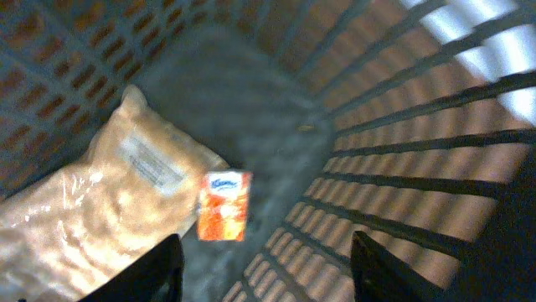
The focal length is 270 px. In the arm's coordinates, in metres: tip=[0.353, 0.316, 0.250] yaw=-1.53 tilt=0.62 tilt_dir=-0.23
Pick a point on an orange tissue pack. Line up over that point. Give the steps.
Orange tissue pack: pixel (224, 195)
Going straight down, the gripper lands at: (232, 208)
Offset right in the image ≈ -0.009 m
Offset up in the image ≈ 0.013 m
Image right, in the arm's axes = (cos(yaw), sin(yaw)) = (cos(-1.53), sin(-1.53)) = (0.041, -0.999)
Image up, in the arm's axes = (-sin(yaw), cos(yaw)) = (0.999, 0.041)
Move = offset right × image right + offset up × image up = -0.009 × (0.041, -0.999) + 0.013 × (0.999, 0.041) = (0.013, 0.010) m
New position = tip + move = (0.353, 0.316) + (0.013, 0.010) = (0.366, 0.326) m
Length of the move = √(0.013² + 0.010²) = 0.016 m
Lined up before moving (within 0.02 m)? 0.016 < 0.02, so yes
